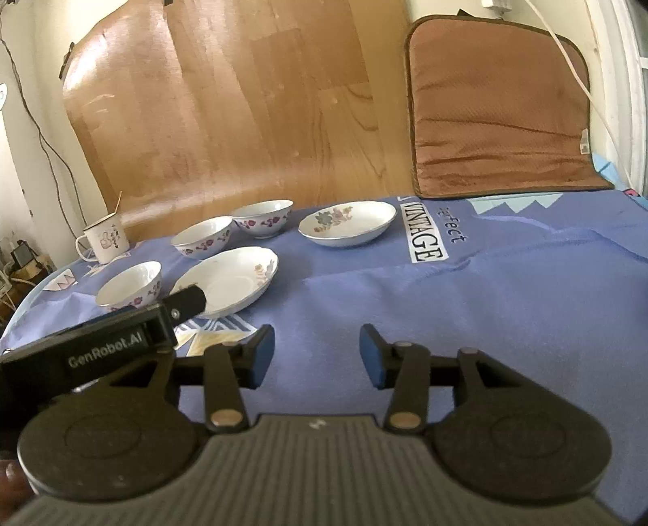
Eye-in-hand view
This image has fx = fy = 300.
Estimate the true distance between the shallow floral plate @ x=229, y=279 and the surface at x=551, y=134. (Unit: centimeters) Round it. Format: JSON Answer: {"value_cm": 57}
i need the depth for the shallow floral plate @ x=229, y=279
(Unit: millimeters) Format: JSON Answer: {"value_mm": 318}
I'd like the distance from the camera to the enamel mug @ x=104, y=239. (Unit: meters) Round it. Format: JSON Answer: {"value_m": 0.51}
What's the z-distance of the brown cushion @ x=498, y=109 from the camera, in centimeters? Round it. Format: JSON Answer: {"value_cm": 39}
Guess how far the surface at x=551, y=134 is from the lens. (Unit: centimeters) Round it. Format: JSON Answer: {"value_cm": 38}
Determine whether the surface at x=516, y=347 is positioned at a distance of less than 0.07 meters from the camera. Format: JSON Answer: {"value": false}
